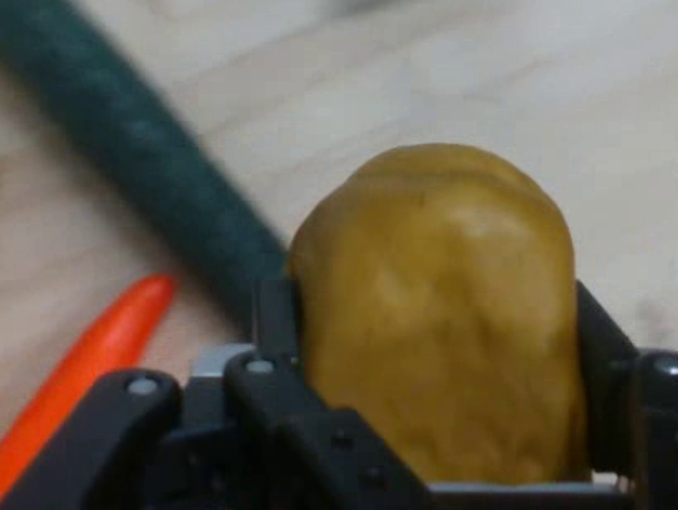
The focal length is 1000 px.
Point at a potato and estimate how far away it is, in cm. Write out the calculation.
Position in the image: (439, 305)
Edges: (303, 325), (576, 307)
Size in pixels = √((576 - 303)² + (325 - 307)²) = 274 px
Actual size ≈ 4.1 cm
Distance = focal length × actual size / size in pixels = 1000 × 4.1 / 274 = 15.0 cm
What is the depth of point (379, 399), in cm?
14.7
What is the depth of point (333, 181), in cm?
37.8
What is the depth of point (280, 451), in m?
0.11
